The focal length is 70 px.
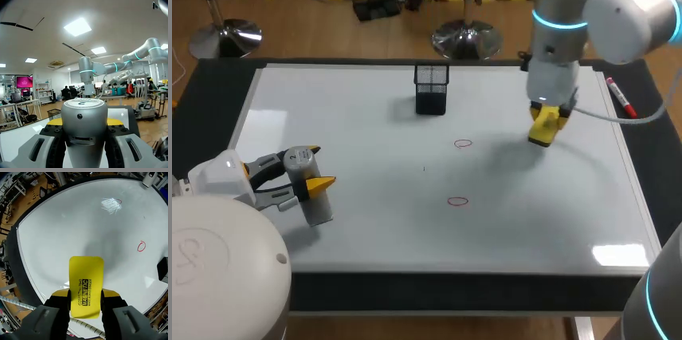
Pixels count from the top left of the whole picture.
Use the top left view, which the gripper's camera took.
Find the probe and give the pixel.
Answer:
(83, 119)

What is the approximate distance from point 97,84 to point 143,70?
11.592ft

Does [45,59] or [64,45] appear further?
[45,59]

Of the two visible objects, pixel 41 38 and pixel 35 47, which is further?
pixel 35 47

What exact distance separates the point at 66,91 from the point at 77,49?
3653 mm

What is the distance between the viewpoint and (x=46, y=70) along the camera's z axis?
4.92 meters

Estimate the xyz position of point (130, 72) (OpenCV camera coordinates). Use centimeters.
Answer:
(94.7, -25.2, 131.0)

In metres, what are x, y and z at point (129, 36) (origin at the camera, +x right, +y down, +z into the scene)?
(1.630, -1.740, 1.905)

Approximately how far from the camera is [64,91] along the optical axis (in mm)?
5715

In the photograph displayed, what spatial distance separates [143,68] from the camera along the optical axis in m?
1.58

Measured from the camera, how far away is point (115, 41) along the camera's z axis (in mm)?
2357

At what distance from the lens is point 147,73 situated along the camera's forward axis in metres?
1.39

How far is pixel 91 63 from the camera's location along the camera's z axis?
533mm

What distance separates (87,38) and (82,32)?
17.72 inches

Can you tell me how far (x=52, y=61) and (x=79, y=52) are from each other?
168.4 centimetres

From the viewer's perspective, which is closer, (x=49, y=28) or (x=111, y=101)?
(x=49, y=28)

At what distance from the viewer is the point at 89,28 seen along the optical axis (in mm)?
1647

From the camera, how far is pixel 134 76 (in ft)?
5.08
